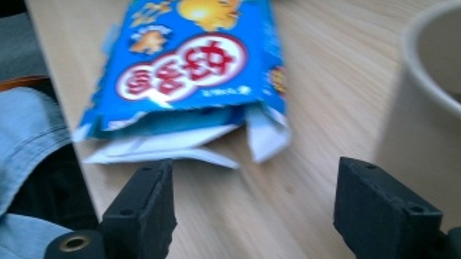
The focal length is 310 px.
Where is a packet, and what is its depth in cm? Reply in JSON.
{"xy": [192, 83], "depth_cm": 16.9}
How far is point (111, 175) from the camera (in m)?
0.180
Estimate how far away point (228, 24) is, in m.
0.192
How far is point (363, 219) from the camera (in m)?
0.086
